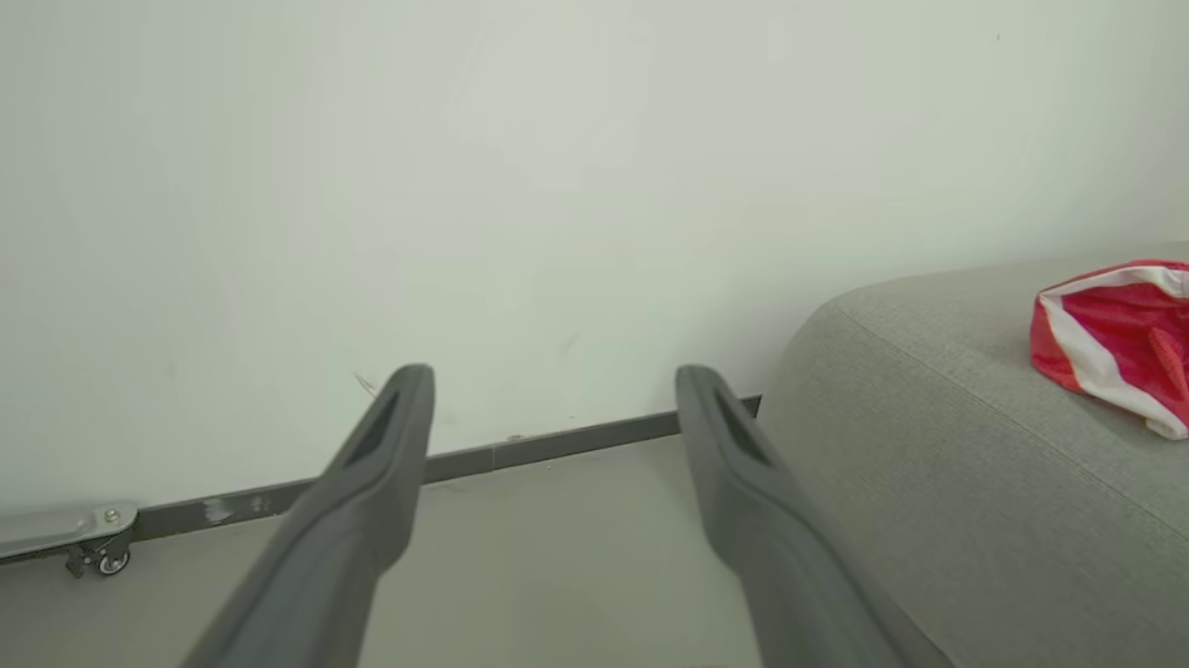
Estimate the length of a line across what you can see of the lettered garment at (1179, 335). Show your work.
Actual size ≈ 13.2 cm
Edge pixels: (1168, 438), (1187, 263)
Size in pixels = √((1187 − 1168)² + (438 − 263)²) = 176 px
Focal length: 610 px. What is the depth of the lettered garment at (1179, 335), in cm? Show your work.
Depth = focal length × actual size ÷ size in pixels = 610 × 13.2 ÷ 176 = 45.8 cm
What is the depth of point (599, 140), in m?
0.71
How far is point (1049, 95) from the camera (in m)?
0.89
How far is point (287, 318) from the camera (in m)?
0.69
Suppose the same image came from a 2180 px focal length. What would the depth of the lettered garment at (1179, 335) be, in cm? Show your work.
Depth = focal length × actual size ÷ size in pixels = 2180 × 13.2 ÷ 176 = 163.5 cm
